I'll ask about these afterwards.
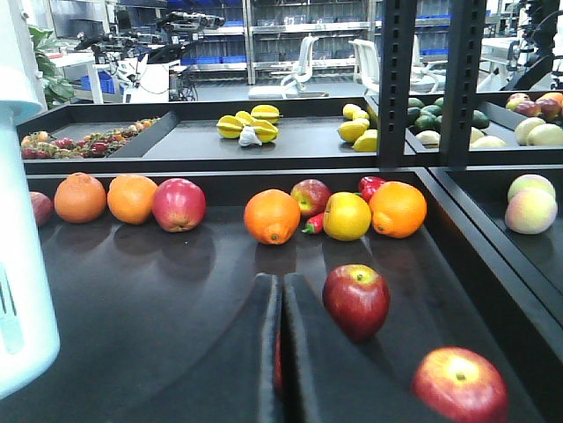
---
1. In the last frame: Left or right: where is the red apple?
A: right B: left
B
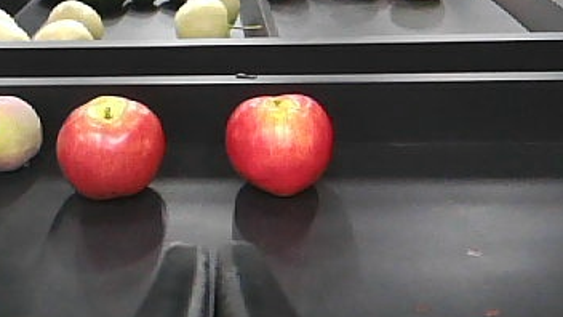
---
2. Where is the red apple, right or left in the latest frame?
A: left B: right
A
